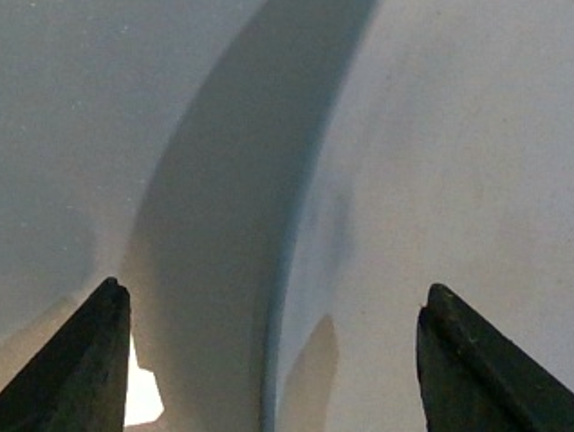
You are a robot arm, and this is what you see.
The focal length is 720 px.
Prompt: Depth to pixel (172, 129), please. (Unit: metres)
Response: The camera sees pixel (172, 129) at a depth of 0.107 m.

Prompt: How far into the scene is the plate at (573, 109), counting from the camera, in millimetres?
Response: The distance between the lens and the plate at (573, 109) is 131 mm.

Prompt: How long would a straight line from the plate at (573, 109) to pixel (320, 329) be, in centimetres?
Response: The distance separating the plate at (573, 109) and pixel (320, 329) is roughly 6.0 cm.

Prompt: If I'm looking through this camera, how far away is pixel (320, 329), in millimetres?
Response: Relative to the camera, pixel (320, 329) sits at a depth of 116 mm.

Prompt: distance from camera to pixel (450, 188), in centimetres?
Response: The camera is separated from pixel (450, 188) by 12.2 cm.

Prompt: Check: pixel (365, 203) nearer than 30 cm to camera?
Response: Yes

